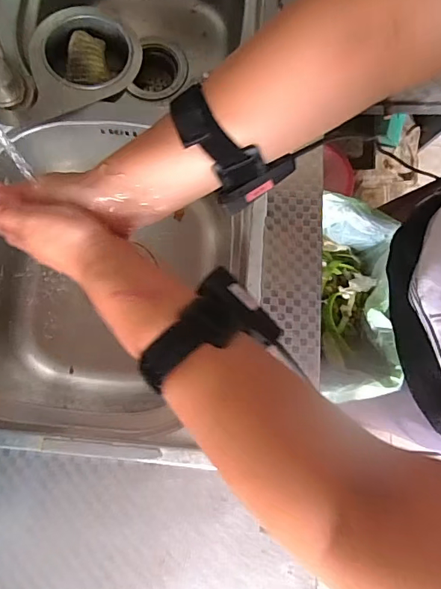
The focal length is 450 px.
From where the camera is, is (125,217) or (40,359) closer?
(125,217)

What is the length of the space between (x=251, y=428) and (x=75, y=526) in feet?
0.971

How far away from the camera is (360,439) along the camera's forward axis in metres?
0.267

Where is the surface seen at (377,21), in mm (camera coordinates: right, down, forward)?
(90, -157, 244)

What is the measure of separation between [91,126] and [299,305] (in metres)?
0.324

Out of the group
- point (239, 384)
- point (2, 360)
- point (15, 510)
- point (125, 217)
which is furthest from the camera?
point (2, 360)

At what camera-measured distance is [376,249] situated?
0.640 meters

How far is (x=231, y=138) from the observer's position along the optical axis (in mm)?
293

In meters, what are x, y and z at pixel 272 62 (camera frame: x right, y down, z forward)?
(0.032, -0.146, 0.265)

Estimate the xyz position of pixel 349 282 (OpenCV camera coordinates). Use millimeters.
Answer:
(182, -21, 646)

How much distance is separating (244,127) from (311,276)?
0.237 meters

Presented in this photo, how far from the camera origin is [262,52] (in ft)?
0.871

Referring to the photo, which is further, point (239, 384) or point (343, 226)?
point (343, 226)

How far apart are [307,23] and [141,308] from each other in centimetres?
20.1

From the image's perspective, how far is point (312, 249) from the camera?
49.6cm

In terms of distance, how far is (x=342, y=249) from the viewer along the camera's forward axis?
0.653m

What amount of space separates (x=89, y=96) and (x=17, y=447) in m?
0.393

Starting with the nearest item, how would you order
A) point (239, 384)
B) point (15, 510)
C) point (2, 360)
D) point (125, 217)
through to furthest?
point (239, 384) → point (125, 217) → point (15, 510) → point (2, 360)

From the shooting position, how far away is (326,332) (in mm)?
628

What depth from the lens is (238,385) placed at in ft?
0.865

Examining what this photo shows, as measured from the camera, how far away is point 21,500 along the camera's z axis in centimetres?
45.0

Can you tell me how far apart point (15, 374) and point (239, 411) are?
0.418 m

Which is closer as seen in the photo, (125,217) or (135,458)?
(125,217)
